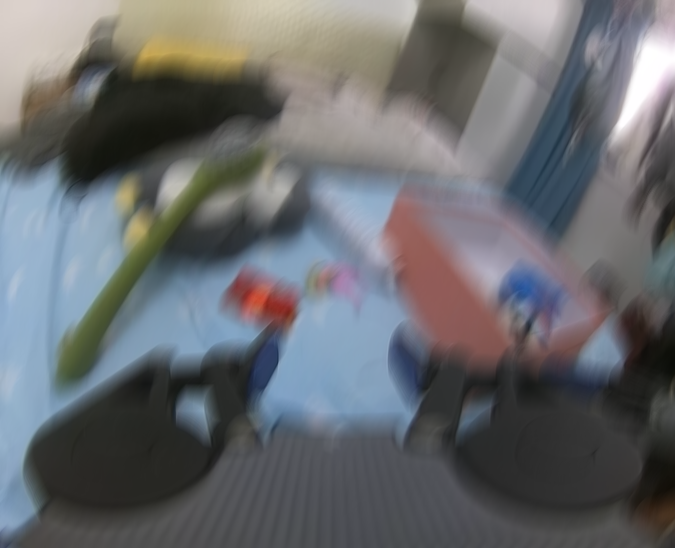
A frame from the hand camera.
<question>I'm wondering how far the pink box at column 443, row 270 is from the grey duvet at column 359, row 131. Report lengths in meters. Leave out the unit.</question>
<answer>0.54</answer>
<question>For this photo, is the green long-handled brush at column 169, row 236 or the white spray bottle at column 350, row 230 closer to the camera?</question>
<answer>green long-handled brush</answer>
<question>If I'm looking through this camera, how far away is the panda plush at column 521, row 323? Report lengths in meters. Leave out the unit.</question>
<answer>0.43</answer>
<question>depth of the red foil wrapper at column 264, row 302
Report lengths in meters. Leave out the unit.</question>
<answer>0.40</answer>
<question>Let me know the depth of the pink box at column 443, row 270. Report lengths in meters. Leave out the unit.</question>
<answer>0.42</answer>
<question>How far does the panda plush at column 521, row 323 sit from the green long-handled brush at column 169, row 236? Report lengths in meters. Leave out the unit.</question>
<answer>0.52</answer>
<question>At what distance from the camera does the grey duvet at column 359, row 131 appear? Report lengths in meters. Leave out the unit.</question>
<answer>0.80</answer>
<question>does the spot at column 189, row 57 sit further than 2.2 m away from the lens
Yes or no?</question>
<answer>No</answer>
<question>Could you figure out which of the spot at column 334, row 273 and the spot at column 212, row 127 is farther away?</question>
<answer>spot at column 212, row 127</answer>
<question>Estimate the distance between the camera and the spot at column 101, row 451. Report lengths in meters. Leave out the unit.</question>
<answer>0.04</answer>
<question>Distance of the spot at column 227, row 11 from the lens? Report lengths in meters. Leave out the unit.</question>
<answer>1.28</answer>
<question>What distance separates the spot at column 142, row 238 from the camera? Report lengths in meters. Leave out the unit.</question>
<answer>0.34</answer>
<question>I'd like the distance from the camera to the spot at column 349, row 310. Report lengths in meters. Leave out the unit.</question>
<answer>0.45</answer>
